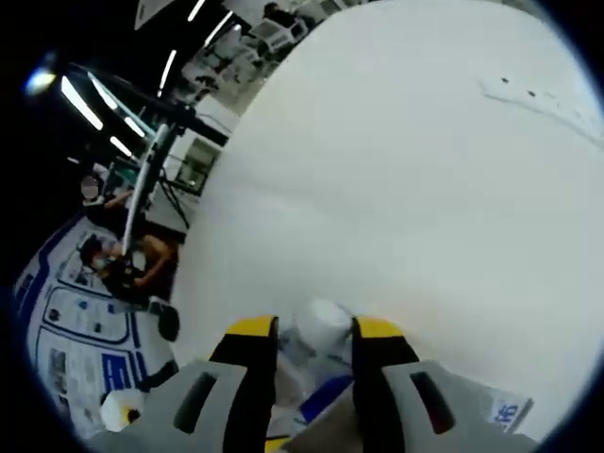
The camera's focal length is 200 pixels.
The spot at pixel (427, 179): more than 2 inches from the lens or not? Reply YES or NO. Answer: YES
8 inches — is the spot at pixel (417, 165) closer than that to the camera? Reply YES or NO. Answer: YES
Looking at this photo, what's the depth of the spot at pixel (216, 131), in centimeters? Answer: 46.3 centimeters or so.
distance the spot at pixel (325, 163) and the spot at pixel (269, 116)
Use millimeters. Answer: Just about 194 millimeters.
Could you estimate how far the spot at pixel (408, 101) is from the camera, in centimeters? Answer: I'd estimate 15.3 centimeters.
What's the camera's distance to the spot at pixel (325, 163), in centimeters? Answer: I'd estimate 19.3 centimeters.
